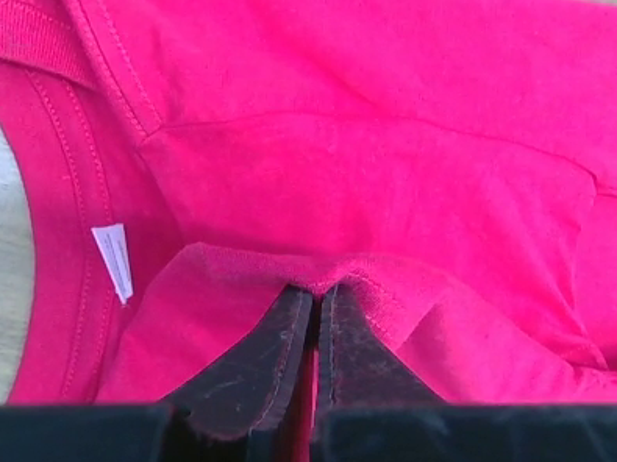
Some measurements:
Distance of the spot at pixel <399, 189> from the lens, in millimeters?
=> 259 mm.
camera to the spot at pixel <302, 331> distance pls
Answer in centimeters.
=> 11.0 cm.
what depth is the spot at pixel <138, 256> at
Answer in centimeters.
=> 22.6 cm.
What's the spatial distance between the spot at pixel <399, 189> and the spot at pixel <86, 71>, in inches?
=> 5.1 in.
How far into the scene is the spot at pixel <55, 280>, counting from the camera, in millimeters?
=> 220 mm.
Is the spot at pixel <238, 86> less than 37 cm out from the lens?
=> Yes.
